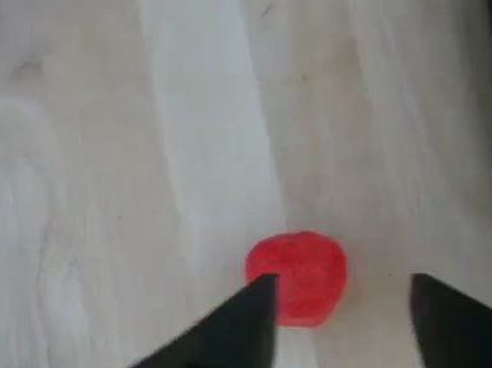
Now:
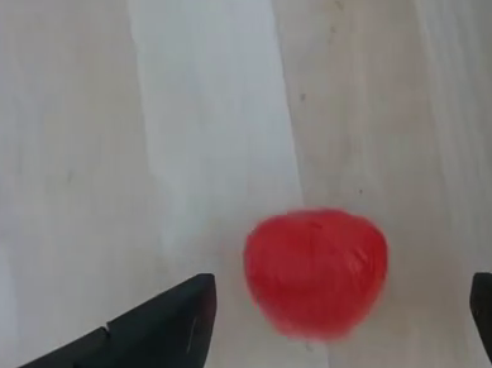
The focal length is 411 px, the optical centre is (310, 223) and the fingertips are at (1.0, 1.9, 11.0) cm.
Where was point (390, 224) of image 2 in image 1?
[352, 233]
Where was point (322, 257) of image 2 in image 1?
[300, 268]
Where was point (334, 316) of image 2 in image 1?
[313, 310]
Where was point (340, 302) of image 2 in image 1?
[313, 298]
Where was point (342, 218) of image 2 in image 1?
[312, 237]
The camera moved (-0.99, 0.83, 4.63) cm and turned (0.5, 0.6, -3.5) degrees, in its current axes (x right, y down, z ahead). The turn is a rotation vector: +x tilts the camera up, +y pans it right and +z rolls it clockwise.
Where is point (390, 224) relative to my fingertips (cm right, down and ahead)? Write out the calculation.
Match in image 1: (352, 233)
Lens distortion: small
Corrected for the turn = (352, 233) rotated by (-0.5, -0.6, 3.5) degrees = (347, 239)
Disparity in x = 347 - 390 = -43 px
Pixels from centre = 347 - 310 = 37 px
Depth = (focal length * move right - pixels from centre * move ahead) / disparity = (411 * (-0.99) - 37 * 4.63) / (-43) = (-406.89 - 171.31) / (-43) = -578.2 / (-43) = 13.4 cm
Right of the camera = (x - centre x) * depth / focal length = (390 - 310) * 13.4 / 411 = 2.6 cm
Down from the camera = (y - centre y) * depth / focal length = (224 - 223) * 13.4 / 411 = 0.0 cm
From the fingertips = (right, down, depth) - fingertips = (2.6, 0.0, 13.4) - (1.0, 1.9, 11.0) = (1.6, -1.9, 2.4) cm
Between the fingers? no
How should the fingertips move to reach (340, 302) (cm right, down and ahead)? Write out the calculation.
Match in image 1: (313, 298)
Lens distortion: small
Corrected for the turn = (313, 298) rotated by (-0.5, -0.6, 3.5) degrees = (304, 302)
Disparity in x = 304 - 340 = -36 px
Pixels from centre = 304 - 310 = -6 px
Depth = (focal length * move right - pixels from centre * move ahead) / disparity = (411 * (-0.99) - (-6) * 4.63) / (-36) = (-406.89 - (-27.78)) / (-36) = -379.11 / (-36) = 10.5 cm
Right of the camera = (x - centre x) * depth / focal length = (340 - 310) * 10.5 / 411 = 0.8 cm
Down from the camera = (y - centre y) * depth / focal length = (302 - 223) * 10.5 / 411 = 2.0 cm
From the fingertips = (right, down, depth) - fingertips = (0.8, 2.0, 10.5) - (1.0, 1.9, 11.0) = (-0.2, 0.1, -0.5) cm
Between the fingers? yes
